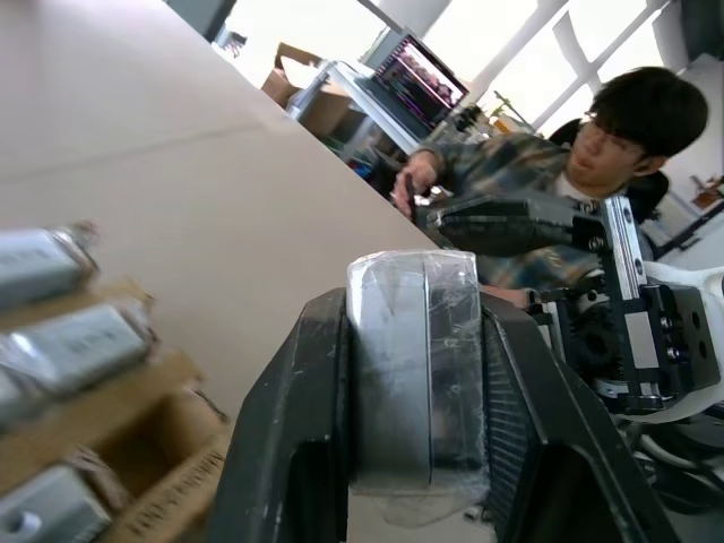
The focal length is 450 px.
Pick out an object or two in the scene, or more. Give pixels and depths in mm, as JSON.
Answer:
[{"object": "person", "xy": [611, 148], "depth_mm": 902}]

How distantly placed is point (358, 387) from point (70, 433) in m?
0.127

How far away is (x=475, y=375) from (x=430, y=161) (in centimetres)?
109.5

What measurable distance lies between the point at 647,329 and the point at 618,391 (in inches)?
1.00

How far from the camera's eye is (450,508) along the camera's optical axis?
0.229 feet

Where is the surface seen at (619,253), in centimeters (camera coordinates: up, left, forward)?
(0.7, -9.2, 15.8)

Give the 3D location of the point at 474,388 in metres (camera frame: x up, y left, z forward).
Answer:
(-0.018, -0.018, 0.072)

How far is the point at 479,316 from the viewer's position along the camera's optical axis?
7.7cm

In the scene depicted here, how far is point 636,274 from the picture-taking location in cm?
15.5

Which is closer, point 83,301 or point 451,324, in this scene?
point 451,324

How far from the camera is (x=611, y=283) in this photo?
0.519ft

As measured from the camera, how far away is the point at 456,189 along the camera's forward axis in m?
1.138

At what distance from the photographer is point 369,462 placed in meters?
0.069

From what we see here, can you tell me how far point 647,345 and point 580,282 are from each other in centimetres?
4.0

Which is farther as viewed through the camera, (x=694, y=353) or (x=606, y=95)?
(x=606, y=95)

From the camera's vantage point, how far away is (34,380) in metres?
0.146

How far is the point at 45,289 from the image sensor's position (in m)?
0.176

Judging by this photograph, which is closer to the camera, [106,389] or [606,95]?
[106,389]
